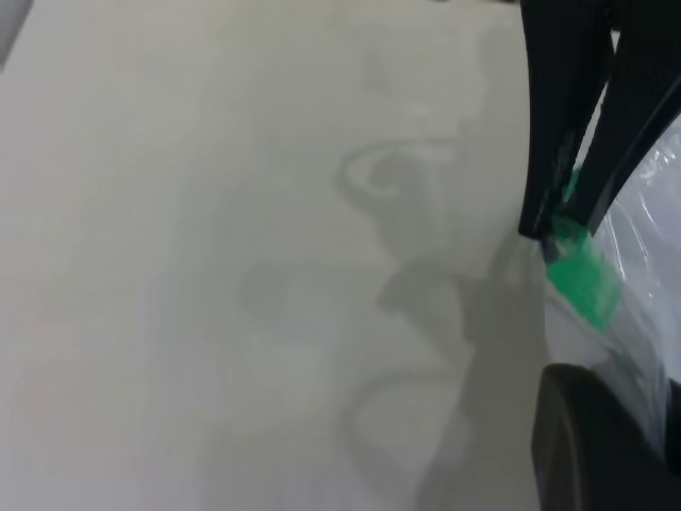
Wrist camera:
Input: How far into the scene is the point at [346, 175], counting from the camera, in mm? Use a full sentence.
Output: The point at [346, 175] has a depth from the camera of 306 mm.
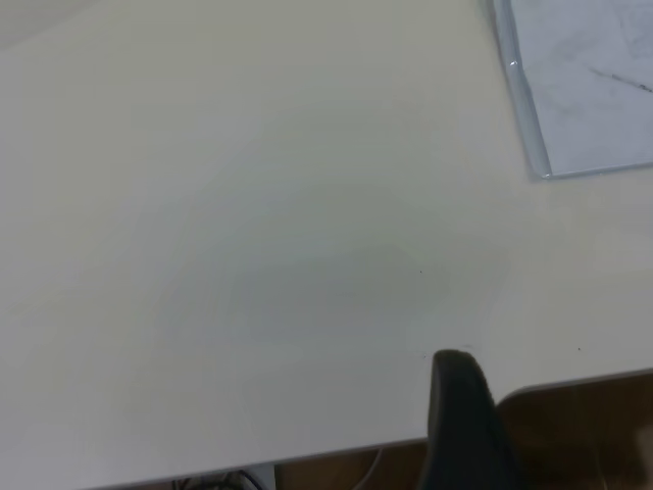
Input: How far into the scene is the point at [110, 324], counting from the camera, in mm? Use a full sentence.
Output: The point at [110, 324] has a depth from the camera of 506 mm.
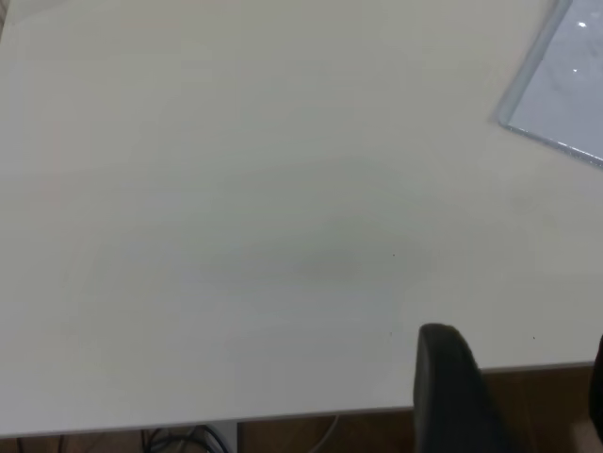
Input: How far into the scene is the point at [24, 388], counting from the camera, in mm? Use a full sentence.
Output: The point at [24, 388] has a depth from the camera of 468 mm.
